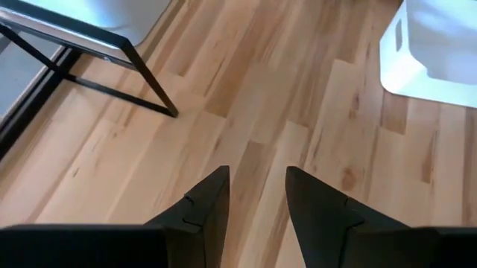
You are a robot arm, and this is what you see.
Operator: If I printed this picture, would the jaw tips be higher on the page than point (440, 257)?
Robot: Yes.
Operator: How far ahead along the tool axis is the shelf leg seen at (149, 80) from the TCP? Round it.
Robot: 17 cm.
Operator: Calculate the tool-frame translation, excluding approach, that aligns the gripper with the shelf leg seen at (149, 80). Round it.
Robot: Left by 11 cm, up by 2 cm.
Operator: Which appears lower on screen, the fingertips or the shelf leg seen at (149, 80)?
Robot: The fingertips.
